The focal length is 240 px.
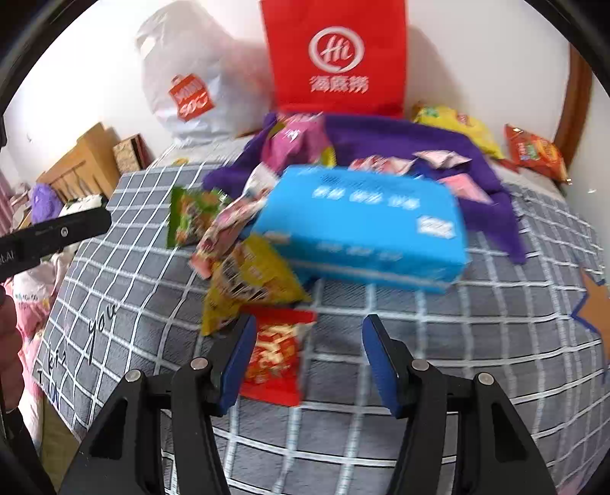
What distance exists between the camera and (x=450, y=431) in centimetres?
10.7

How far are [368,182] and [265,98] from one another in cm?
33.9

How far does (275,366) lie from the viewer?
0.14 meters

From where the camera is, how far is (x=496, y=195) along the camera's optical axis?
20.5 cm

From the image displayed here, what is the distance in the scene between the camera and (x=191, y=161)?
36.6cm

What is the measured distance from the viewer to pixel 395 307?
174 millimetres

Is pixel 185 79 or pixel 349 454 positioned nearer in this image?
pixel 349 454

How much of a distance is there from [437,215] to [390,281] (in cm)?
6.3

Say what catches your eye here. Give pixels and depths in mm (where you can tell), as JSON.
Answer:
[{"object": "blue tissue pack", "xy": [361, 225], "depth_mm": 154}, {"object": "red paper bag", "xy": [335, 57]}, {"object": "purple blanket", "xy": [400, 141], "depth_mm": 324}, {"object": "red snack packet", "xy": [276, 354], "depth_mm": 140}]

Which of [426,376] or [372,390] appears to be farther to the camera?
[372,390]

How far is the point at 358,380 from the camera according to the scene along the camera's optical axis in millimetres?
142

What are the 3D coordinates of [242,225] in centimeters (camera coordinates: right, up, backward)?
(-6.6, 3.2, -22.0)

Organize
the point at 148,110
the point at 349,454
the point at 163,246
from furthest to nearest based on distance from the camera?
the point at 148,110, the point at 163,246, the point at 349,454

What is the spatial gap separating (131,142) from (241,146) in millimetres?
554

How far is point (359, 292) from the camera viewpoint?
185mm

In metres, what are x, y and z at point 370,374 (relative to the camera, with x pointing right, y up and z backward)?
(0.042, -0.080, -0.145)

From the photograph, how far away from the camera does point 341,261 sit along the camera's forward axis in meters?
0.17

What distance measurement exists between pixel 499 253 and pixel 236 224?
0.28m
